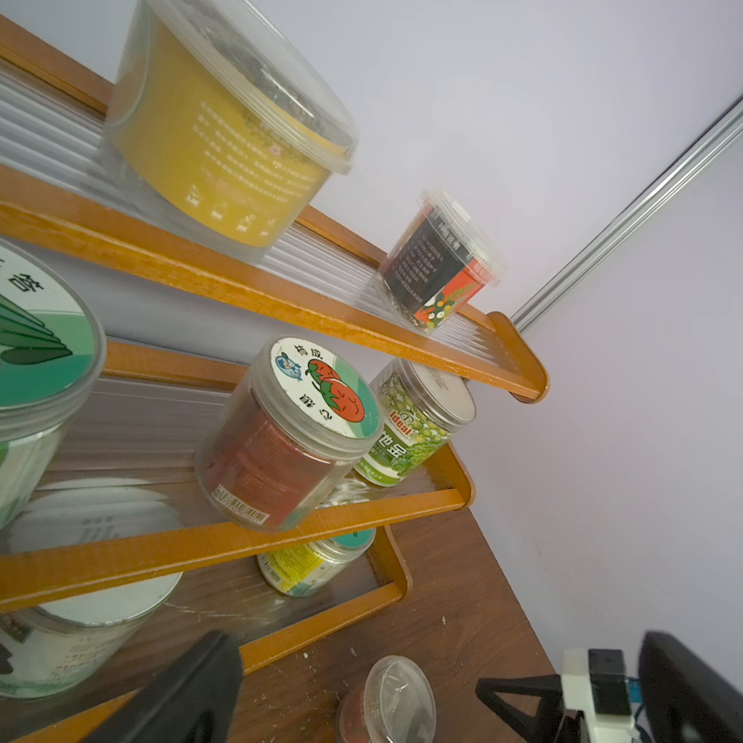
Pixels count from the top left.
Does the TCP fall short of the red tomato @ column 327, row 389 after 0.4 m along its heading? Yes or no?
No.

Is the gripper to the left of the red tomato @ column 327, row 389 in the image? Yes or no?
No.

